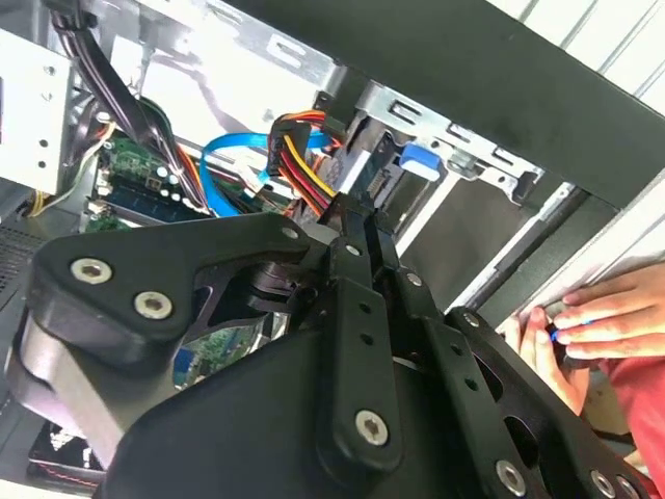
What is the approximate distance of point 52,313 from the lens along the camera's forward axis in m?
0.07

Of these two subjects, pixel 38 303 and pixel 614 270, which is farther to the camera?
pixel 614 270

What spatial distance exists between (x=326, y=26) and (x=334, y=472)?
12.5cm

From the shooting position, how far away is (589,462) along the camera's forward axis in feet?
0.28

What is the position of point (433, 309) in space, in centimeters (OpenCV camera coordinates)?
(3.0, 1.8, 12.1)

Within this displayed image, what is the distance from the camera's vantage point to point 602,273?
1.422 feet

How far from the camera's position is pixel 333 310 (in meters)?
0.09

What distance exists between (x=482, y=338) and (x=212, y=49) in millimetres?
276

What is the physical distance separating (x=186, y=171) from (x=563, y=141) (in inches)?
8.46

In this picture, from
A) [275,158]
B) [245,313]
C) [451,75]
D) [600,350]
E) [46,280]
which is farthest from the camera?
[600,350]

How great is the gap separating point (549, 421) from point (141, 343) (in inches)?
3.49

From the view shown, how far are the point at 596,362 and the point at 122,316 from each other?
504 millimetres

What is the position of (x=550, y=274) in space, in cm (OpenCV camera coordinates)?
(10.4, 1.4, 19.4)

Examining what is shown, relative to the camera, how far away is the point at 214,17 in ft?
0.43

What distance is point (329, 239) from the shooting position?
134 mm

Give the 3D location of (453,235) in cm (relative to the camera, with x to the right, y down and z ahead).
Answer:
(8.2, -0.7, 27.5)

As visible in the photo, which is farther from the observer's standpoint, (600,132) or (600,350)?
(600,350)

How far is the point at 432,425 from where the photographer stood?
0.267ft

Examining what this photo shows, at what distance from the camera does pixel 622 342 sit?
39.8cm

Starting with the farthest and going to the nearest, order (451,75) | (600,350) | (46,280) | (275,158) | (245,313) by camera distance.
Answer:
(600,350) > (275,158) > (451,75) > (245,313) > (46,280)

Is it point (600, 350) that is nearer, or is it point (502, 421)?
point (502, 421)

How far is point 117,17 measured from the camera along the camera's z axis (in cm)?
22.6

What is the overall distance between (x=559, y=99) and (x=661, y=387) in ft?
2.19
